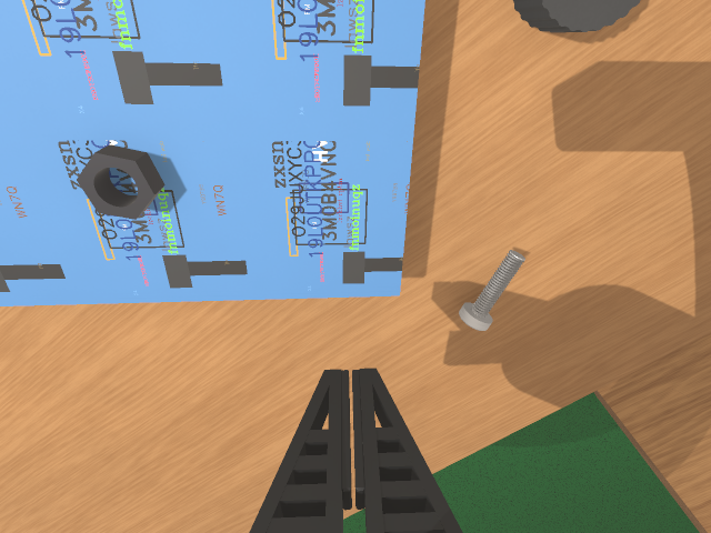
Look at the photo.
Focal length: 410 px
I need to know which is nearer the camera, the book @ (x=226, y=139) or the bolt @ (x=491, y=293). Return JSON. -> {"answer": "book"}
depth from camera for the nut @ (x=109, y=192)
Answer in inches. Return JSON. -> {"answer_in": 5.1}
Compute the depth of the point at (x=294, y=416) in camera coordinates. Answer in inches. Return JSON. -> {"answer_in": 9.0}
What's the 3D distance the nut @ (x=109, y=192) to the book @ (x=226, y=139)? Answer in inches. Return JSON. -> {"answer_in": 1.6}
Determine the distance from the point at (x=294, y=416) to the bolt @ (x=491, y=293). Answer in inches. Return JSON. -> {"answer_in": 5.0}
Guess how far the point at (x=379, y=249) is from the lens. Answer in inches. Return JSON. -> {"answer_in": 6.0}
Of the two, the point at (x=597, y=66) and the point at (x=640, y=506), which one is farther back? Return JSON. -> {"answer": "point at (x=640, y=506)"}
